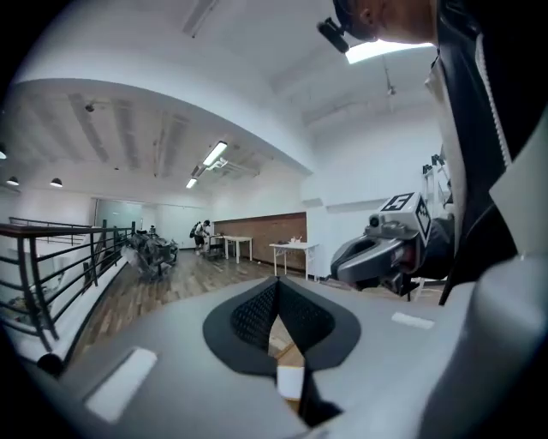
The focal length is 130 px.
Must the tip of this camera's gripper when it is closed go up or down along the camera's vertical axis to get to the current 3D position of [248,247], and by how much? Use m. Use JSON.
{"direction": "down", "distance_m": 1.022}

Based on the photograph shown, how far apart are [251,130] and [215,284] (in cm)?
259.2

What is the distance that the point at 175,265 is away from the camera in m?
3.001

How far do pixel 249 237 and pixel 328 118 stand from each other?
3855mm

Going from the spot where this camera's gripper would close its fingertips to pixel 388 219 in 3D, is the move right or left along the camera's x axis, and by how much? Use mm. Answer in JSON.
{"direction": "right", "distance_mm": 179}

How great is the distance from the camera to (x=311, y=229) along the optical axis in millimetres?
2587

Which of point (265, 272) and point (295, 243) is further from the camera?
point (265, 272)

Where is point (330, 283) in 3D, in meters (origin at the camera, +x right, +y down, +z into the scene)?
(1.038, 1.292, 2.186)

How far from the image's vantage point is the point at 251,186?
4161 millimetres

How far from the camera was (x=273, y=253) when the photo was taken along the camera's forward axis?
3511mm

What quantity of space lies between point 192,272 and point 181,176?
4.336 metres

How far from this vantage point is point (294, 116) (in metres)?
2.085

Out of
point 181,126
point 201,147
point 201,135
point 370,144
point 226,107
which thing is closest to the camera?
point 226,107

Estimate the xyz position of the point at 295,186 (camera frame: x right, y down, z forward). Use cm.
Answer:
(49.4, -69.9, 305.6)

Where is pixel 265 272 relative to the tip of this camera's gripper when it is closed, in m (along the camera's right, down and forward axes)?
(-0.239, 1.331, 2.883)

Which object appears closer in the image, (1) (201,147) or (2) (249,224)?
(1) (201,147)

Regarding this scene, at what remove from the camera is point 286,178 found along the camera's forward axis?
3.243 metres

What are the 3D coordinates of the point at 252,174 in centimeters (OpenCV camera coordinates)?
(-73.6, -130.2, 397.1)

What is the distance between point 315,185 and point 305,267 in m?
1.804

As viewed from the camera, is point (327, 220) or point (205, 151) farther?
point (205, 151)

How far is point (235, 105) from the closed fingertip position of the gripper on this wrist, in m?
1.731

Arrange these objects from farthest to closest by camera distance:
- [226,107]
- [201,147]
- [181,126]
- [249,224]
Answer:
[249,224] → [201,147] → [181,126] → [226,107]

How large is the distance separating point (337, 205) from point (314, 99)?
204.2 centimetres

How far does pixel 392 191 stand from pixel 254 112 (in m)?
2.366

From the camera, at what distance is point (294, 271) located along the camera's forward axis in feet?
9.707

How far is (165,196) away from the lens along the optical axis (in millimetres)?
4428

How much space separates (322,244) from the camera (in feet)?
7.874
